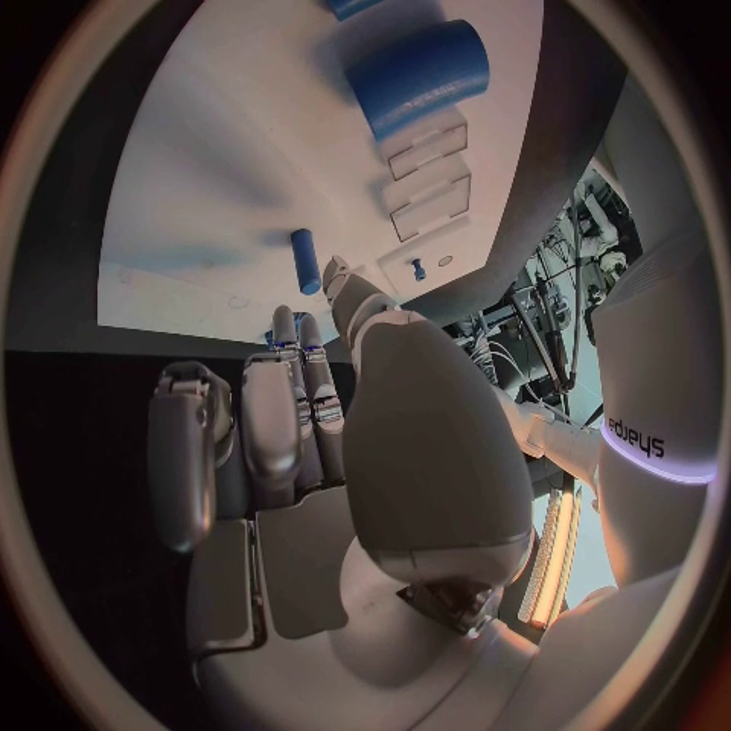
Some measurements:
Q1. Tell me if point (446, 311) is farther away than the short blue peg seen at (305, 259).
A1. Yep

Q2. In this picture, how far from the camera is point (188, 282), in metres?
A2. 0.138m

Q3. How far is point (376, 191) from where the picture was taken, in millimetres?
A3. 135mm

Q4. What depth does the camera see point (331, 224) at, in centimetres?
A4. 15.3cm

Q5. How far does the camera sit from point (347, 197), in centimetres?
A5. 13.2cm

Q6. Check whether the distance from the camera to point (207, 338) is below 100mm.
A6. Nope

